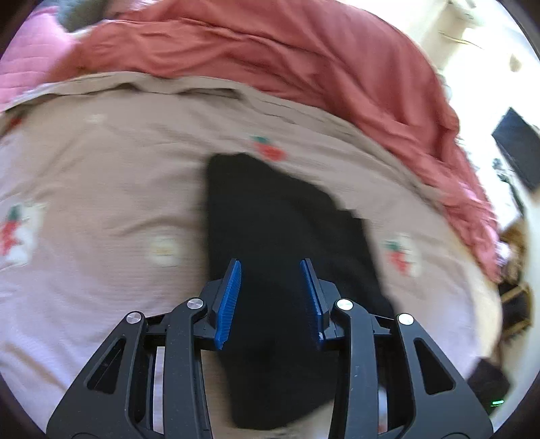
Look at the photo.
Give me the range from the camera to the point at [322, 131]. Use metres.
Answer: 0.428 metres
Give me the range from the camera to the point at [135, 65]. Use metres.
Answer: 0.288 metres
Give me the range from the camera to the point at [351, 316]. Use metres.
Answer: 0.066 metres
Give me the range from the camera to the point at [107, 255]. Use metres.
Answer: 0.158 metres
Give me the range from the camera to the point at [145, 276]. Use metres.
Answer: 0.166 metres
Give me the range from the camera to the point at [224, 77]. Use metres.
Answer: 0.385 metres
